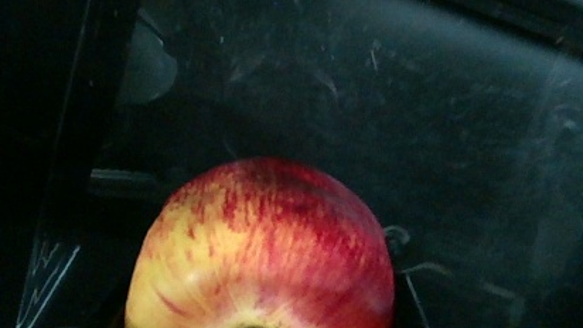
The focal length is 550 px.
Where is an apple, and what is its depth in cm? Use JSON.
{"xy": [259, 314], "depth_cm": 12.1}
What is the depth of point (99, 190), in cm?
23.4
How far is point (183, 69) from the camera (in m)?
0.22
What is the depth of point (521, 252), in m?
0.25
